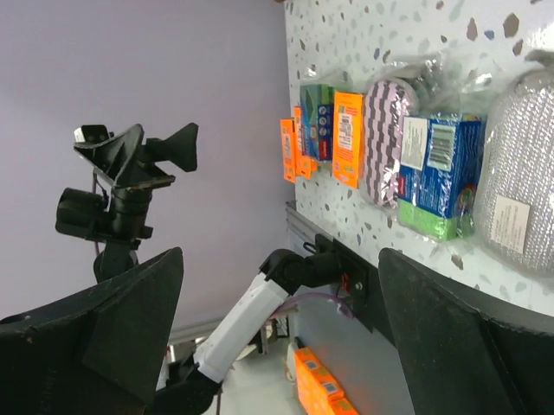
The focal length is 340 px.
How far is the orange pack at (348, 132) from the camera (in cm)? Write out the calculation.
Physical span ≈ 12.9 cm
Edge pixels: (347, 184), (350, 93)
Span in pixels = sqrt((350 - 347)^2 + (184 - 93)^2) = 91 px
Distance from the camera = focal length * physical span / span in pixels = 340 * 12.9 / 91 = 48.2 cm
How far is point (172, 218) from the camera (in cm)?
82.3
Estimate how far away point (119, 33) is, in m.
0.676
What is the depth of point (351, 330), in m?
0.678
